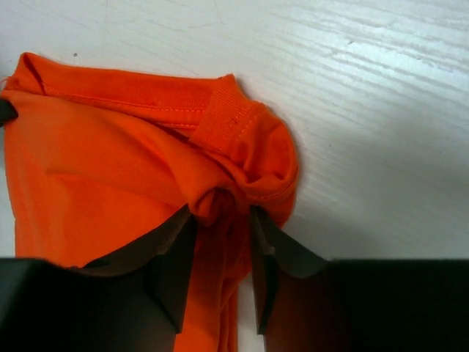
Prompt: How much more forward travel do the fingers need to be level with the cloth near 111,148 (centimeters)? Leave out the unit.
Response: 4.0

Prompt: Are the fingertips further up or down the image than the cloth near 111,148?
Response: down

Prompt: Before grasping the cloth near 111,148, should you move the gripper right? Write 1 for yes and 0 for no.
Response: 0

